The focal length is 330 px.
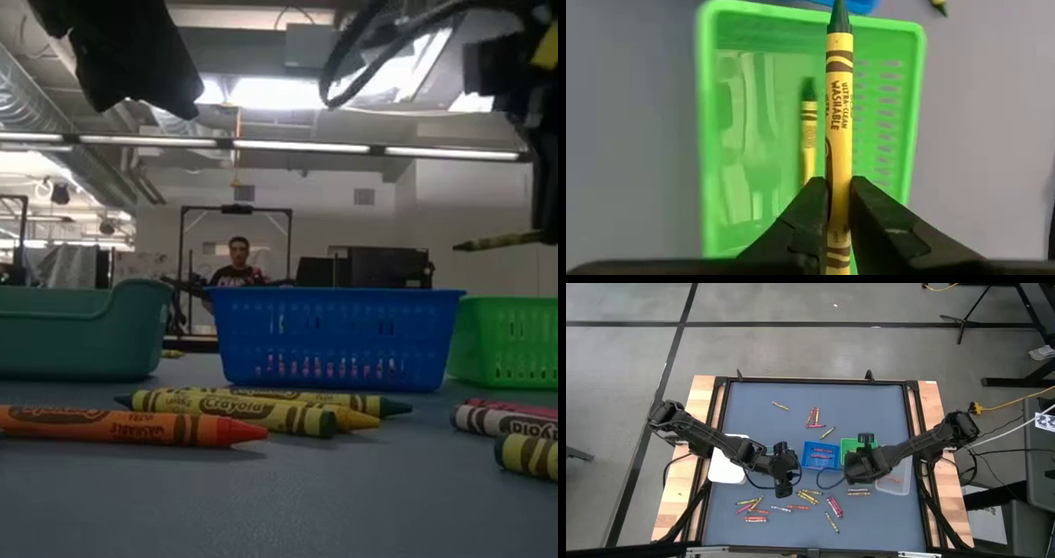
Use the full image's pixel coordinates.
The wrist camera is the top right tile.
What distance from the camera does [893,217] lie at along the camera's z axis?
76mm

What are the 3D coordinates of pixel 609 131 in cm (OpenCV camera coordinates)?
(-9.9, -0.3, 16.0)

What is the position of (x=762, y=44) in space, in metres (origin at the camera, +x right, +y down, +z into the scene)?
(-0.026, -0.050, 0.179)

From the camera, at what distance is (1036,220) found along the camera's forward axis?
37.8 cm

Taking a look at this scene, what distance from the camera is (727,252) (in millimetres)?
199

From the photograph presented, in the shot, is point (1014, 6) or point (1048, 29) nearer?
point (1014, 6)

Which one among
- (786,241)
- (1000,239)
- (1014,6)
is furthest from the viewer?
(1000,239)

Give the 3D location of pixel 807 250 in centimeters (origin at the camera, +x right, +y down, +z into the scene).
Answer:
(-0.1, 2.1, 6.2)

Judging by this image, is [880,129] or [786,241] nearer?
[786,241]

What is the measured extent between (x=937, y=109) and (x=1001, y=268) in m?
0.246

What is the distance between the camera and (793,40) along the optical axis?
6.85 inches

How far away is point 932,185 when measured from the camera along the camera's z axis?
0.282m

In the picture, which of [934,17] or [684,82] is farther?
[934,17]

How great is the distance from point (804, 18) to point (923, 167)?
18.1cm

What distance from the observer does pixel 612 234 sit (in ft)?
0.556

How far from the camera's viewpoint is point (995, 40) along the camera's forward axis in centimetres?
28.3

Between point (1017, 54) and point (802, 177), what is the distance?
236mm

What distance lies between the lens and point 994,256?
35.1cm

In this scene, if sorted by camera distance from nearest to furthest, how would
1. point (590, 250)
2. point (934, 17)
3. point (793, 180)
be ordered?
point (590, 250), point (793, 180), point (934, 17)

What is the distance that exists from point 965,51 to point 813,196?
0.234 m

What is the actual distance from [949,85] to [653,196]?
8.99 inches

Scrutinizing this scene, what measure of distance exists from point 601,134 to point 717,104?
2.28 inches

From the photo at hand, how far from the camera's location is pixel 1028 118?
331 mm
